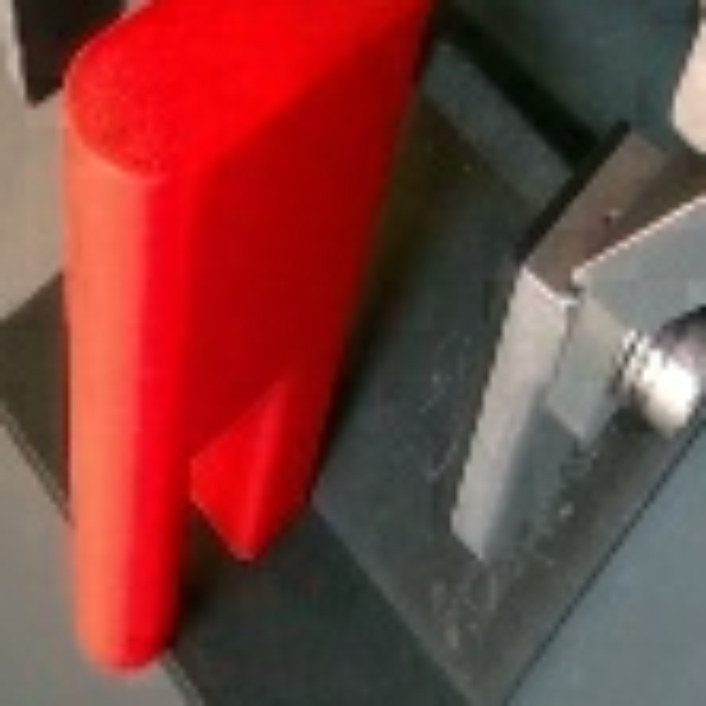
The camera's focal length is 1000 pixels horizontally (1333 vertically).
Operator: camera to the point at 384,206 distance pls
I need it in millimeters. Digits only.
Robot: 201
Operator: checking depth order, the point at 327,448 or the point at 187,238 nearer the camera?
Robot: point at 187,238
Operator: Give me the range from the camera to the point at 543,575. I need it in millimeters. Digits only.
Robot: 191
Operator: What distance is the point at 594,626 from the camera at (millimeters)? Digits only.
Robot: 194
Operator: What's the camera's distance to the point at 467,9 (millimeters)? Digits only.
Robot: 200
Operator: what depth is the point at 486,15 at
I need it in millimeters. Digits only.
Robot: 199
